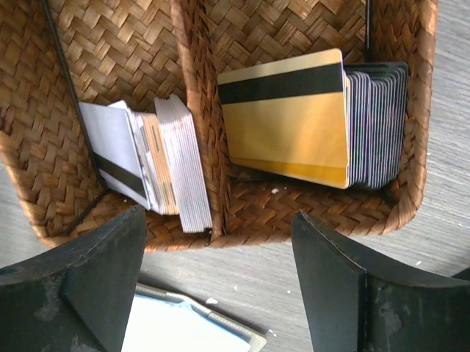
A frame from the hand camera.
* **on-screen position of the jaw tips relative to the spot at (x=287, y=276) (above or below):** above
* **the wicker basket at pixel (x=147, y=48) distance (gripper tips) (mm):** 114
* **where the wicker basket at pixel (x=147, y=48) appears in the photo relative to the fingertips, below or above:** above
